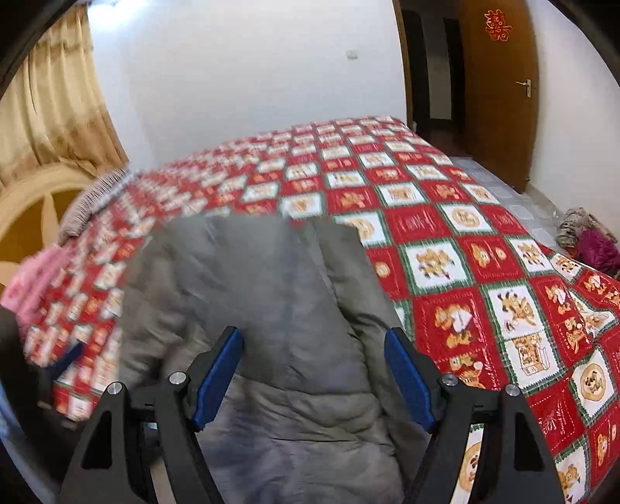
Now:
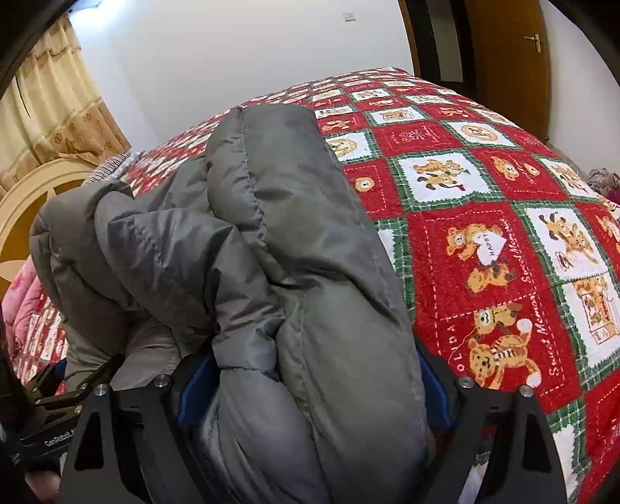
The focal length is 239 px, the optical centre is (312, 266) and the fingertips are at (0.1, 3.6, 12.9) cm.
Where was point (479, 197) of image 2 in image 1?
[458, 284]
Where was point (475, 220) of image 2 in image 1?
[454, 301]
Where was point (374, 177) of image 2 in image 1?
[389, 264]
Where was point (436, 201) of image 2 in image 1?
[431, 288]
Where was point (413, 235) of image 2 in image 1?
[415, 313]
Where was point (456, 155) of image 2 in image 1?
[446, 245]
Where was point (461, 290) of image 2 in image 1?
[442, 347]
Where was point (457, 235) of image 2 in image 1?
[442, 313]
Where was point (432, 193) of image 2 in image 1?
[428, 281]
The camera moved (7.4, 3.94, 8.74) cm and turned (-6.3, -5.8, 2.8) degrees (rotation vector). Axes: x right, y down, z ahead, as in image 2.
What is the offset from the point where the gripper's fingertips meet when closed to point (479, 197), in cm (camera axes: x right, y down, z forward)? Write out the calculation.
Same point in image 1: (458, 284)
Lens distortion: too large to triangulate
Depth by eye ≈ 14.8 cm
Right of the camera ≈ 13.0 cm
Down from the camera ≈ -5.4 cm
From the fingertips = (right, down, depth) - fingertips = (13.0, -5.4, 14.8) - (0.1, 3.6, 12.9) = (12.9, -9.0, 1.9) cm
Between the fingers? no
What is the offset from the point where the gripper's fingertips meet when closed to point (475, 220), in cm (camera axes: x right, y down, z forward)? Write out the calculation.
Same point in image 1: (454, 301)
Lens distortion: too large to triangulate
Depth by eye ≈ 13.7 cm
Right of the camera ≈ 11.4 cm
Down from the camera ≈ -3.2 cm
From the fingertips = (right, down, depth) - fingertips = (11.4, -3.2, 13.7) - (0.1, 3.6, 12.9) = (11.3, -6.8, 0.8) cm
Between the fingers? no
